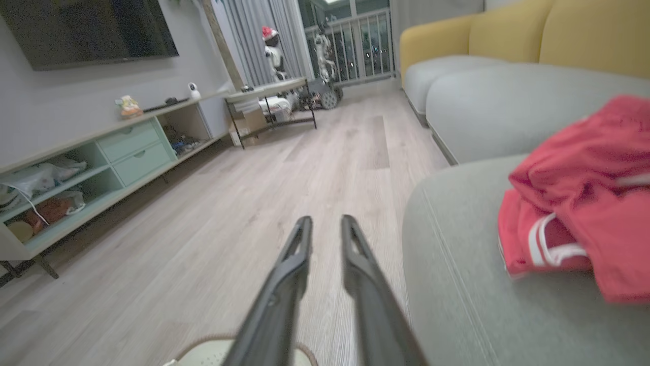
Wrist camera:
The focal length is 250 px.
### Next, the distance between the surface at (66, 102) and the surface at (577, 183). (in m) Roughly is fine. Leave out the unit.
2.26

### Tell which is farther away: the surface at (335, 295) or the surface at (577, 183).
surface at (335, 295)

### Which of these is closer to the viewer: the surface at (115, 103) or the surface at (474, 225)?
surface at (474, 225)

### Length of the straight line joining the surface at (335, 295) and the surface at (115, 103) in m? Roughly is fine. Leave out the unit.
2.06

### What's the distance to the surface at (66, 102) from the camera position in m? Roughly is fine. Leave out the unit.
1.50

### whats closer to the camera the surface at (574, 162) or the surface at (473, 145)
surface at (574, 162)

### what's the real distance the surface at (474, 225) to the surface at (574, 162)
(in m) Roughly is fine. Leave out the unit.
0.14

